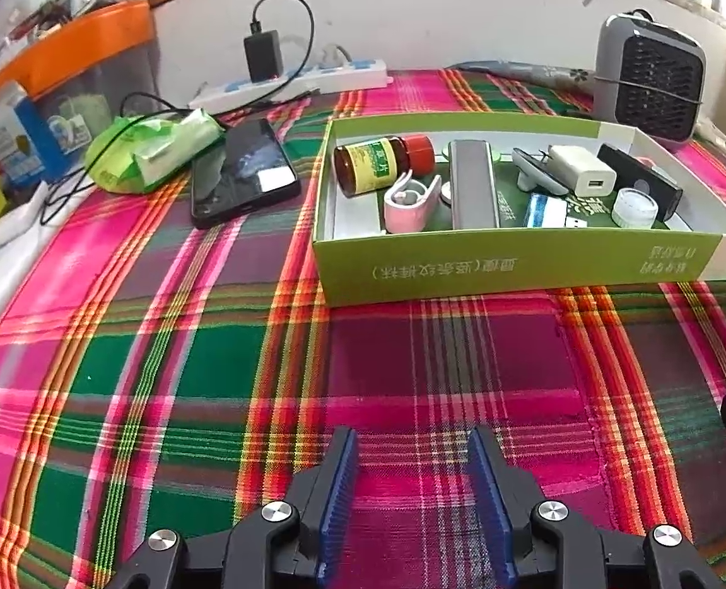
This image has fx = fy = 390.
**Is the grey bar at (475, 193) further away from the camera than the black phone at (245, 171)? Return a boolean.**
false

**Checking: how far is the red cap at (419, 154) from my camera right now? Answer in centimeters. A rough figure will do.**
22 centimeters

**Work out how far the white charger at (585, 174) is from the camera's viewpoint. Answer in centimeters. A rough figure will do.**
20 centimeters

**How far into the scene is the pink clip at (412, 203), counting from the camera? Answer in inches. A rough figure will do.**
8 inches

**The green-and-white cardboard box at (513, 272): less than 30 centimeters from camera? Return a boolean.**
true

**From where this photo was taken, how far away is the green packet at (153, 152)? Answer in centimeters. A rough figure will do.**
26 centimeters

